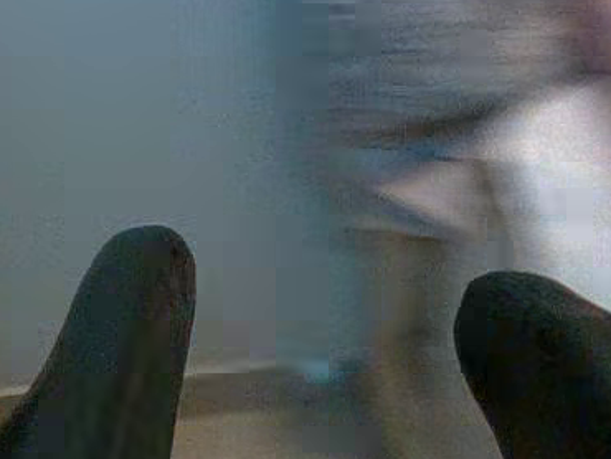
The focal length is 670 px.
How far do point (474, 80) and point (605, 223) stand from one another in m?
0.173

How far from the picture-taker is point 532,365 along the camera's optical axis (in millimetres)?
83

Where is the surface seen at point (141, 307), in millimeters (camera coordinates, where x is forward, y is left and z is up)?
(76, 19, -9)

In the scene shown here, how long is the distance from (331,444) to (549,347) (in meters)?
0.908

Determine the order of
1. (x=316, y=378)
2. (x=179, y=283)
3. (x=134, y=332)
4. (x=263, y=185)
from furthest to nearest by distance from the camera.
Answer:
(x=316, y=378), (x=263, y=185), (x=179, y=283), (x=134, y=332)

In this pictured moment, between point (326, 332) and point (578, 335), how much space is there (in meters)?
0.844

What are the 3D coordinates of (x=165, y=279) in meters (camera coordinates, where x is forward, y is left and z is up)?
(0.085, 0.018, -0.007)

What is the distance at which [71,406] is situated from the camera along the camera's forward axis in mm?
61

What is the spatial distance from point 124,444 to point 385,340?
738 mm

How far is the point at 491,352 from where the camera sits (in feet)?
0.312

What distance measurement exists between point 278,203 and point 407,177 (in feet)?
0.960

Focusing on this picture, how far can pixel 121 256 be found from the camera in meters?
0.088

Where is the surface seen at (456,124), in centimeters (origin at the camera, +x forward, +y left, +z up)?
(52.1, -11.5, 8.0)

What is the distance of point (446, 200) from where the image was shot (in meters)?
0.519

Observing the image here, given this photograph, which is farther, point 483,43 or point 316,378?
point 316,378

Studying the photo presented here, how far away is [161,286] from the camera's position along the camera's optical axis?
0.083 metres

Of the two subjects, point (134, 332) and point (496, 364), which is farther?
point (496, 364)

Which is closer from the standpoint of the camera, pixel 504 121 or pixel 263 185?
pixel 504 121

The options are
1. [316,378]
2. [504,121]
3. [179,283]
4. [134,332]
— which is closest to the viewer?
[134,332]

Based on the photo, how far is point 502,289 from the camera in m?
0.094

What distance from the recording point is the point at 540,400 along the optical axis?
8.1cm

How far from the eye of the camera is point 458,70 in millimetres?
503
